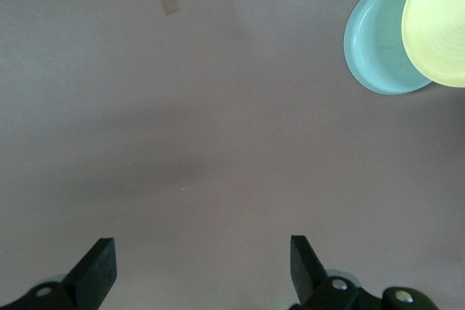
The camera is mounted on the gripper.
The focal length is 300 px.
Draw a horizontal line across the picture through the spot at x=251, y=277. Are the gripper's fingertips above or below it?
above
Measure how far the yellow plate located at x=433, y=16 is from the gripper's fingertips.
40.2 cm
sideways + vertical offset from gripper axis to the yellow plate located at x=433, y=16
right by 27.6 cm, then up by 18.7 cm
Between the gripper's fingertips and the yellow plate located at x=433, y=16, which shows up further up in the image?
the yellow plate located at x=433, y=16
